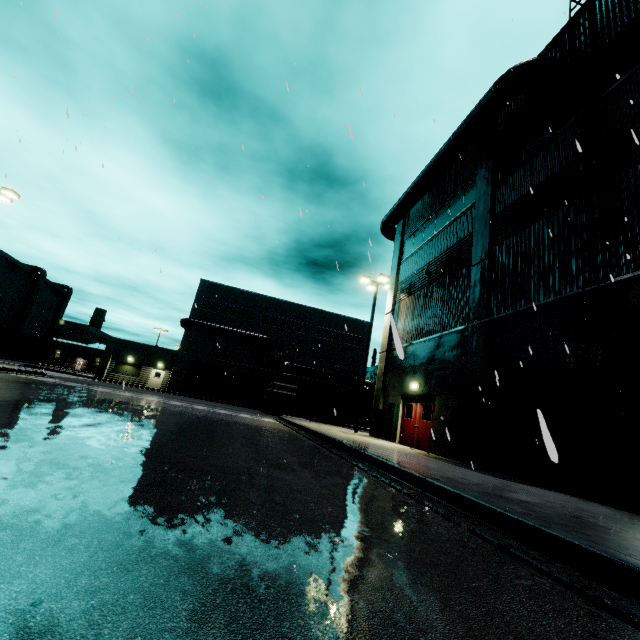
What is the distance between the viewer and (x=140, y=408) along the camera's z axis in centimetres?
1135

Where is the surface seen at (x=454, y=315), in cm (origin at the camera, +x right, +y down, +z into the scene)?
(572, -19, 1361)

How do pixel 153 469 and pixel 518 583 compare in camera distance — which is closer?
pixel 518 583

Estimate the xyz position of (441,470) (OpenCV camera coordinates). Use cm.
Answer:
(274, 339, 721)

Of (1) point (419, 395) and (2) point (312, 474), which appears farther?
(1) point (419, 395)

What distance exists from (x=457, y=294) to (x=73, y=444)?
1351 cm

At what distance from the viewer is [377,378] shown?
1919cm

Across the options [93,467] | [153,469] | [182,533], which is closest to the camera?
[182,533]

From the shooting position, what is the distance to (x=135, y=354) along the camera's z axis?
1540 inches

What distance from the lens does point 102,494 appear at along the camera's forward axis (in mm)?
2715

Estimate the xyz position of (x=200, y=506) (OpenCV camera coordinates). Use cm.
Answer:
(-107, 168, 288)

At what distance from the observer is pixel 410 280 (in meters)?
18.6

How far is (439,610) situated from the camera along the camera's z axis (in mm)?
1913

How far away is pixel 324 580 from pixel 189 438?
548 cm

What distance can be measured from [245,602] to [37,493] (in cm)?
200

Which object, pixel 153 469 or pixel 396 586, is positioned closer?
pixel 396 586

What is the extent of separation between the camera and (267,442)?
8.54 meters

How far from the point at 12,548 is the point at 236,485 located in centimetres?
229

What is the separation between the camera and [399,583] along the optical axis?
215 centimetres

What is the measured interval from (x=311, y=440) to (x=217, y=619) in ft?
33.9

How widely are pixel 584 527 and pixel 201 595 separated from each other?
4.51 meters

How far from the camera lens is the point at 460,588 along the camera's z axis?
2.25 meters

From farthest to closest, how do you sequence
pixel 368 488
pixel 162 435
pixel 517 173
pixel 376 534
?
pixel 517 173, pixel 162 435, pixel 368 488, pixel 376 534
